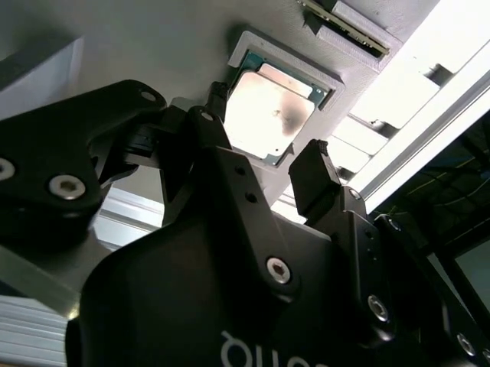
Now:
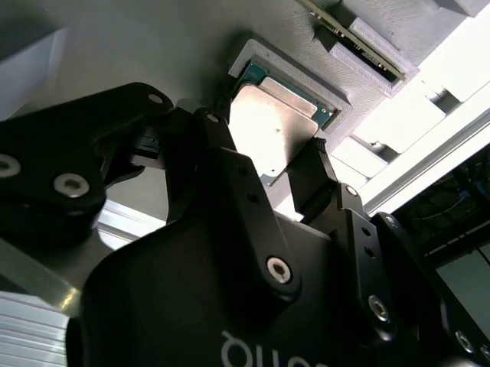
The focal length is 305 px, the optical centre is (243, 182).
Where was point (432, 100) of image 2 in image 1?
[427, 75]
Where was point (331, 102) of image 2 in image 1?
[325, 82]
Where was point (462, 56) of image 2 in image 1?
[449, 29]
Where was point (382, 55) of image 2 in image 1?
[366, 33]
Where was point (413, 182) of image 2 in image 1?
[415, 156]
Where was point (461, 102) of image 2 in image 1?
[453, 74]
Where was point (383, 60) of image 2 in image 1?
[367, 38]
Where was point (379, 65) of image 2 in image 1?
[364, 43]
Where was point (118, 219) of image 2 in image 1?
[139, 211]
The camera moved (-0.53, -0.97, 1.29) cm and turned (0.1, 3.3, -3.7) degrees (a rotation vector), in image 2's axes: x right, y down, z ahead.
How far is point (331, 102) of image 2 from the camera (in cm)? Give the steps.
Match in image 1: (325, 82)
Lens distortion: small
Corrected for the turn = (325, 82) rotated by (-0.1, -3.3, 3.7) degrees = (313, 89)
Parallax in x = 313 - 331 = -18 px
Pixels from centre = 313 - 243 = 70 px
Depth = (focal length · move right - pixels from centre · move ahead) / parallax = (305 · (-0.53) - 70 · 1.29) / (-18) = (-161.65 - 90.3) / (-18) = -251.95 / (-18) = 14.0 cm
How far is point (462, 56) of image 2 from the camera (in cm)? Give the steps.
Match in image 1: (449, 29)
Lens distortion: small
Corrected for the turn = (449, 29) rotated by (-0.1, -3.3, 3.7) degrees = (433, 48)
Parallax in x = 433 - 462 = -29 px
Pixels from centre = 433 - 243 = 190 px
Depth = (focal length · move right - pixels from centre · move ahead) / parallax = (305 · (-0.53) - 190 · 1.29) / (-29) = (-161.65 - 245.1) / (-29) = -406.75 / (-29) = 14.0 cm
